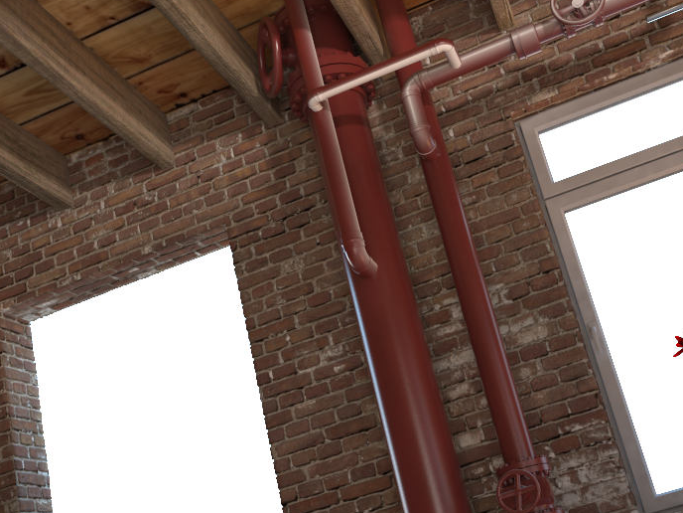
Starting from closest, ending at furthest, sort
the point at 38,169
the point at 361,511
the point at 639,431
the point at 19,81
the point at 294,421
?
1. the point at 639,431
2. the point at 361,511
3. the point at 294,421
4. the point at 19,81
5. the point at 38,169

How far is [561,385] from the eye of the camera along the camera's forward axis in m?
3.40

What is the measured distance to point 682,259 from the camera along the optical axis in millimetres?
3454

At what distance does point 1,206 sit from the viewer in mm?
4770

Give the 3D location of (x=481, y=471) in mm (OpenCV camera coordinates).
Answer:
(562, 856, 3406)

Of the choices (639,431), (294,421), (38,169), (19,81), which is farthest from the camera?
(38,169)

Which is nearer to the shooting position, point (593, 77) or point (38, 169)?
point (593, 77)

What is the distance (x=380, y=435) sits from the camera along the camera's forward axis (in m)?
3.61

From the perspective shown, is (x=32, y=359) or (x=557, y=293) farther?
(x=32, y=359)

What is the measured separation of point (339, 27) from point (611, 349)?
1846mm

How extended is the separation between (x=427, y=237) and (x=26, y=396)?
87.1 inches

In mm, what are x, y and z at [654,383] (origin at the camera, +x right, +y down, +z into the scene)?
(1243, 498, 3346)

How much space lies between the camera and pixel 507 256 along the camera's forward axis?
12.0 feet

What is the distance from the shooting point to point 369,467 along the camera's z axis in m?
3.59

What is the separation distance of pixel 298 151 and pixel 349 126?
0.48 meters

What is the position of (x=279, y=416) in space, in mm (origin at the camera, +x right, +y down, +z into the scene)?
(-266, 694, 3815)

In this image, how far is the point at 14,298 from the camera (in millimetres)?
4559

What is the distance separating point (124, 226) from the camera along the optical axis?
4.44m

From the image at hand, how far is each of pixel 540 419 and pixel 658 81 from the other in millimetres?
1537

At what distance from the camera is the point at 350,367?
12.3 feet

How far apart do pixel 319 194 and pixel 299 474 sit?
1270 millimetres

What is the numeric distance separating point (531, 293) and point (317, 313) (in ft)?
3.14

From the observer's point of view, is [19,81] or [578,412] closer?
[578,412]
